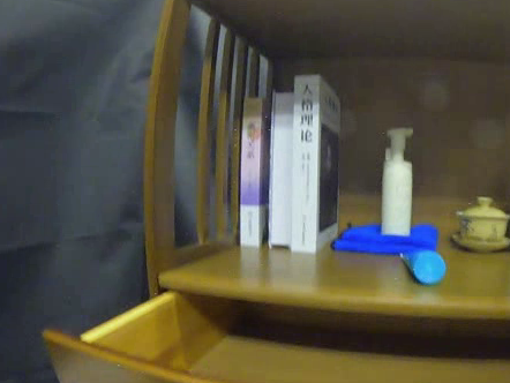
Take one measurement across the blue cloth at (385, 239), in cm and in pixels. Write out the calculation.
Real size ≈ 14.1 cm
Edge pixels: (336, 239), (437, 239)
Size in the image = 437 - 336 = 101 px
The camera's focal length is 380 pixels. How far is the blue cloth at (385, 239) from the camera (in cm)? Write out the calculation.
Distance from the camera = focal length · real size / size in the image = 380 · 14.1 / 101 = 53.0 cm
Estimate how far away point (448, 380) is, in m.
0.36
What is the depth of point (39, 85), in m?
0.69
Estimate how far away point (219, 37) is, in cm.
45.1
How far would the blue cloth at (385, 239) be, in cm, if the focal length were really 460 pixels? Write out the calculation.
Distance from the camera = focal length · real size / size in the image = 460 · 14.1 / 101 = 64.2 cm
